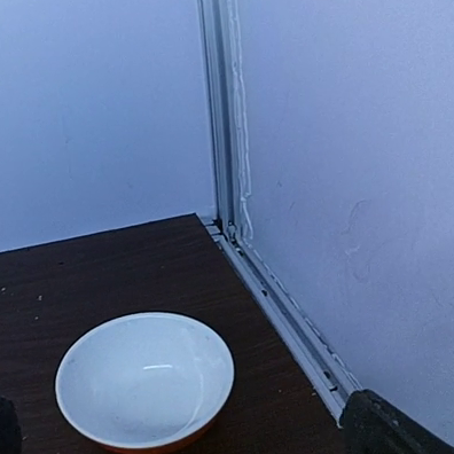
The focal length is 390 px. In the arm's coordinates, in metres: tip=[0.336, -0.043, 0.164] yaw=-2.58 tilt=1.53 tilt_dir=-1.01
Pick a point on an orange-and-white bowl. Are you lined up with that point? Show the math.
Orange-and-white bowl: at (145, 382)
Spot straight below the gripper: below the picture
Error right in the picture ≈ -0.041 m
Error up in the picture ≈ 0.133 m
Picture right, in the arm's axes = (cos(yaw), sin(yaw)) = (cos(-2.58), sin(-2.58)) = (-0.846, -0.533)
Picture up, in the arm's axes = (-sin(yaw), cos(yaw)) = (0.533, -0.846)
Move = error right * picture right + error up * picture up = -0.041 * (-0.846, -0.533) + 0.133 * (0.533, -0.846) = (0.106, -0.091) m
New position = tip + move = (0.336, -0.043) + (0.106, -0.091) = (0.442, -0.134) m
Length of the move = sqrt(0.106^2 + (-0.091)^2) = 0.140 m
Lined up (within 0.02 m)? 0.140 >= 0.02, so no
